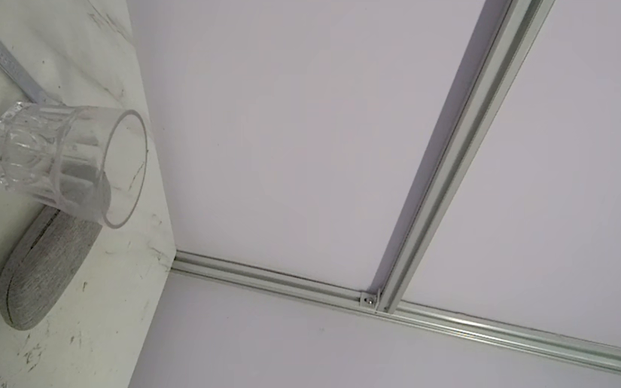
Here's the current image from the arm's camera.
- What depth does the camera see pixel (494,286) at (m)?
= 0.825
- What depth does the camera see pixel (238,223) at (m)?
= 0.824
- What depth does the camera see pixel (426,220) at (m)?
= 0.710
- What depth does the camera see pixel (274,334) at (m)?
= 0.872
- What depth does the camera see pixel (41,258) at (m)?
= 0.373
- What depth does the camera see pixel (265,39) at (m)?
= 0.562
